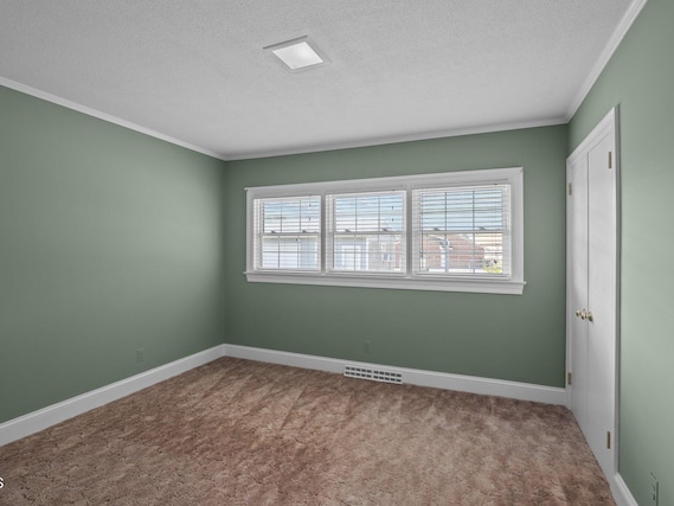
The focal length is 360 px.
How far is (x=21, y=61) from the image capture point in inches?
93.2

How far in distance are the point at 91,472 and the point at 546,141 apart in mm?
4397

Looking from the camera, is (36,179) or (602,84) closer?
(602,84)

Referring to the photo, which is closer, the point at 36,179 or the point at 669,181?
the point at 669,181

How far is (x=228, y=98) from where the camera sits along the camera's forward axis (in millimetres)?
2923

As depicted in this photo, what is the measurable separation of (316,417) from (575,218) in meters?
2.77

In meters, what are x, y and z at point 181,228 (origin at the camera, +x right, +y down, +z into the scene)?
(-1.78, -0.28, 4.20)

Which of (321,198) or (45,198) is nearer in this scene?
(45,198)

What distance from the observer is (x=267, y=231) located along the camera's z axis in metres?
4.69

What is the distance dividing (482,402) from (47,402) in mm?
3710

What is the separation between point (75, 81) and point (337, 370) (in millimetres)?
3552

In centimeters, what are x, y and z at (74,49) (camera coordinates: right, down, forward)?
(-158, -122, 221)

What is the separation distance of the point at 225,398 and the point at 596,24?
3.90 metres

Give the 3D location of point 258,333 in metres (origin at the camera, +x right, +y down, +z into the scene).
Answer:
(-1.00, 1.03, 4.64)

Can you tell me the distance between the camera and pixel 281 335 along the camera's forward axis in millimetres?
4501

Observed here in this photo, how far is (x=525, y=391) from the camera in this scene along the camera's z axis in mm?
3397

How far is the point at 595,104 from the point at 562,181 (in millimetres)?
956

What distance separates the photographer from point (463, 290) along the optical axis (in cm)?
362

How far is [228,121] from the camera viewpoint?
11.3ft

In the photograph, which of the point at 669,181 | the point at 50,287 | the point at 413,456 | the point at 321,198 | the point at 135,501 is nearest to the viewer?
the point at 669,181

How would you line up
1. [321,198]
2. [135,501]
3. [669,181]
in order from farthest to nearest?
[321,198], [135,501], [669,181]

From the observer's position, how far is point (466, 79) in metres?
2.54

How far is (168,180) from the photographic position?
402 centimetres
